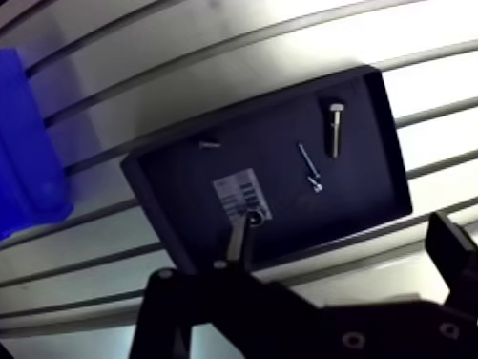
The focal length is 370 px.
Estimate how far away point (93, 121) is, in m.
0.285
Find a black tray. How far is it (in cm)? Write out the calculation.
Pixel: (258, 127)
Opposite edges: (147, 215), (397, 142)
Span in the image = sqrt((397 - 147)^2 + (215 - 142)^2) = 260 px
Actual span: about 20.9 cm
Distance = focal length * actual span / span in the image = 370 * 20.9 / 260 = 29.7 cm
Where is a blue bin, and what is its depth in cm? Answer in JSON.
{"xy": [19, 200], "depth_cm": 23.1}
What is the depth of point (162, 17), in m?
0.253
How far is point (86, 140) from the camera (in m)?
0.292
